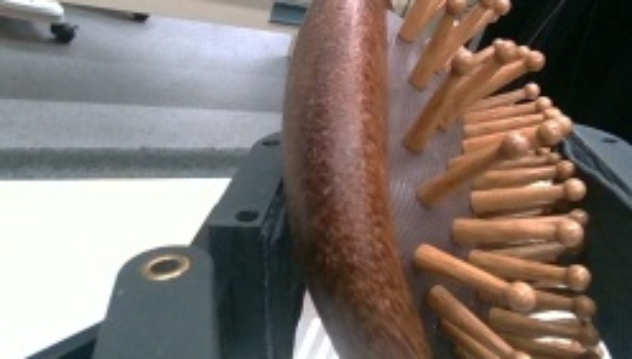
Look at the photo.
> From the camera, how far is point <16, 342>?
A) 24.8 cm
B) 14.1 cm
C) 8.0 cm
A
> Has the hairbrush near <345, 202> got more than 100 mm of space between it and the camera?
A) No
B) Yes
A
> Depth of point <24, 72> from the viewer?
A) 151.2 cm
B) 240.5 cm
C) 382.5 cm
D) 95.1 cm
A
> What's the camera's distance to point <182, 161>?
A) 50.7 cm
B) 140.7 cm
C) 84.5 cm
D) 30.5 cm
B
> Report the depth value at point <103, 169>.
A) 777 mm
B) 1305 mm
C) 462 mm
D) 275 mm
B
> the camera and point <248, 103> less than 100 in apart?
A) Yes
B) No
A
